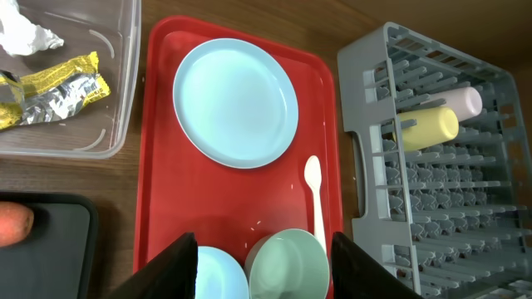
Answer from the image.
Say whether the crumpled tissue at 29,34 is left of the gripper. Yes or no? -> Yes.
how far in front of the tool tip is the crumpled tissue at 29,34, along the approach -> Around 21.2 cm.
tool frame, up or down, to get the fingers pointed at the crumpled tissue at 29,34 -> Up.
